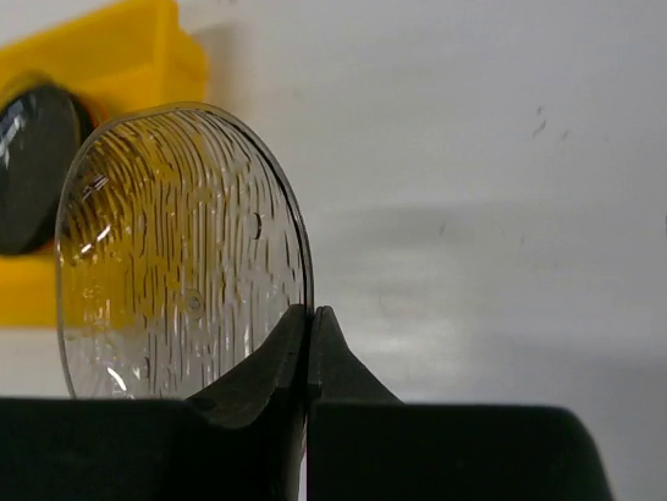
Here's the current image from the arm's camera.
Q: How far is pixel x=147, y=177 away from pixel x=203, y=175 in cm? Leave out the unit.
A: 2.4
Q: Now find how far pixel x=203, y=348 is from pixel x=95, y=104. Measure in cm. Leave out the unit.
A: 34.1
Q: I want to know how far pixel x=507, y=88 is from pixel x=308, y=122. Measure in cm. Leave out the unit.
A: 13.6
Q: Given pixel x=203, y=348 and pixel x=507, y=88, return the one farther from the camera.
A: pixel x=507, y=88
